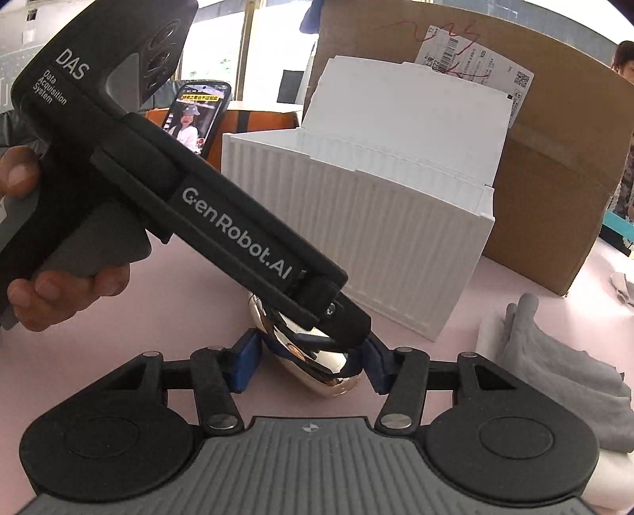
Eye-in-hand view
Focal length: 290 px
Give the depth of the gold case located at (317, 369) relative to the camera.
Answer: 10.9 centimeters.
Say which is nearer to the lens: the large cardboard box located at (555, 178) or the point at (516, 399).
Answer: The point at (516, 399).
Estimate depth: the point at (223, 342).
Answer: 16.0 centimeters.
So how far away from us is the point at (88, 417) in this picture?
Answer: 4.7 centimeters.
